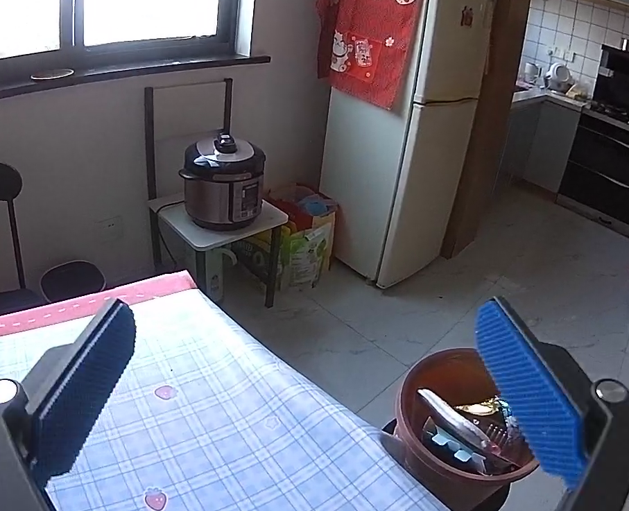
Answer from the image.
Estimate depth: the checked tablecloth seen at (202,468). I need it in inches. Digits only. 17.5
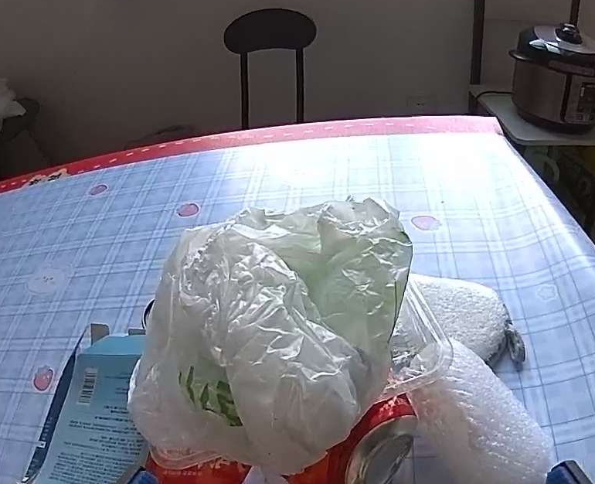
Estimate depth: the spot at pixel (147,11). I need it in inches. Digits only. 48.7
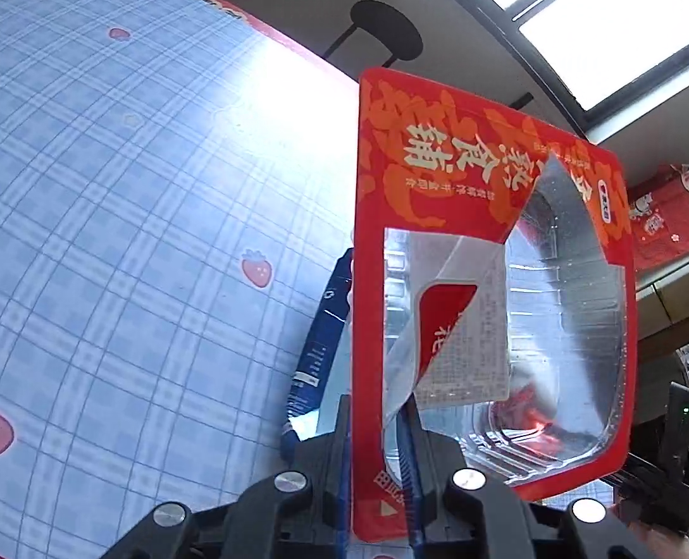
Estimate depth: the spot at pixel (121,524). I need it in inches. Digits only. 5.6
